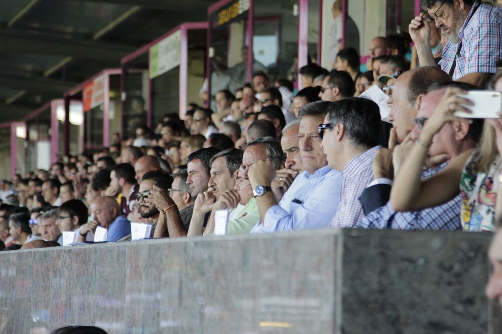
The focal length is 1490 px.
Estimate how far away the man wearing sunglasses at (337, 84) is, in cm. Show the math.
Opposite edges: (321, 86), (355, 86)
Physical size ≈ 23.0 cm
Size in pixels = 355 - 321 = 34 px
Depth = focal length × physical size / size in pixels = 1490 × 23.0 / 34 = 1007.9 cm
